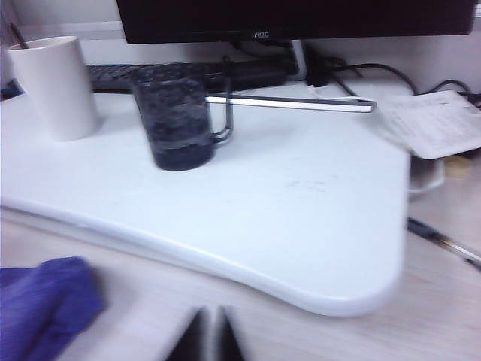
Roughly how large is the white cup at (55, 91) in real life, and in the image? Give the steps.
True span ≈ 14.4 cm
Opposite edges: (42, 39), (68, 140)
Span in the image = √((68 - 42)² + (140 - 39)²) = 104 px
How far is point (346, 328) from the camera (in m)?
0.26
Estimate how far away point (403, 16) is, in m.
0.43
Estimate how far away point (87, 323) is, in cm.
26.9
